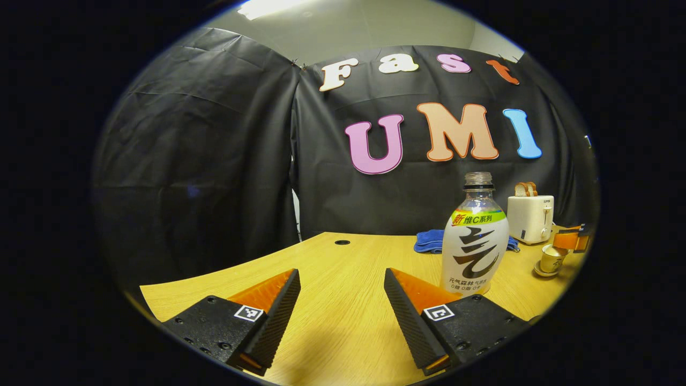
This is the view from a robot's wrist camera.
[INFO] nearer of the point at (447, 137) and the point at (397, 136): The point at (447, 137).
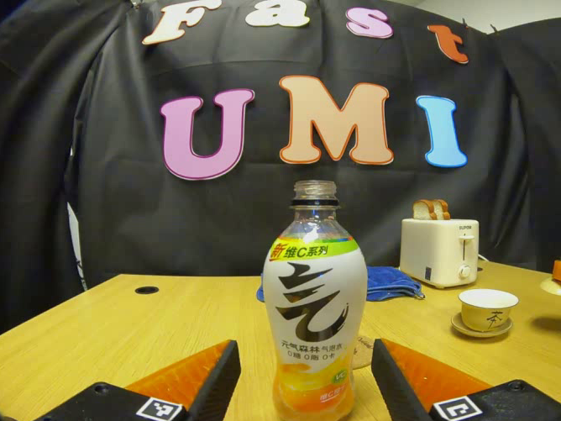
[INFO] nearer of the point at (192, 204) and the open teacup at (488, 309): The open teacup at (488, 309).
